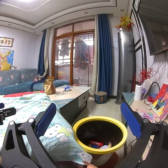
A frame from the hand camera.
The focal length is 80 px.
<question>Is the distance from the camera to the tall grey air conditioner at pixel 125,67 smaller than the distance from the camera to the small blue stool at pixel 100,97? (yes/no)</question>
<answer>Yes.</answer>
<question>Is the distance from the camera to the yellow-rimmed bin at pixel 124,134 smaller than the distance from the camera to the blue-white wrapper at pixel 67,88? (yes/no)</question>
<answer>Yes.</answer>
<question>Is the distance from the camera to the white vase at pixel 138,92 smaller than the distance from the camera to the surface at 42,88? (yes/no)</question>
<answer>Yes.</answer>
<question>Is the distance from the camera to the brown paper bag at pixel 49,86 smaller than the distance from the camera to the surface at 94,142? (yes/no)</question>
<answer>No.</answer>
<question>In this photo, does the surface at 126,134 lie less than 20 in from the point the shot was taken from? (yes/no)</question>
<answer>Yes.</answer>
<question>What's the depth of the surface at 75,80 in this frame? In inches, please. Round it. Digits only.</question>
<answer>110</answer>
